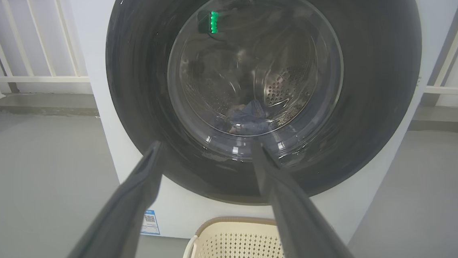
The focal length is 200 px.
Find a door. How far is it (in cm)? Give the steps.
Pixel: (379, 69)
Edge pixels: (109, 86), (415, 86)
Size in pixels = 415 - 109 = 306 px
Physical size ≈ 45.9 cm
Distance from the camera = focal length · physical size / size in pixels = 200 · 45.9 / 306 = 30.0 cm
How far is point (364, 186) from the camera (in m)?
0.401
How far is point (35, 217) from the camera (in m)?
0.597
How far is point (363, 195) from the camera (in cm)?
41.1
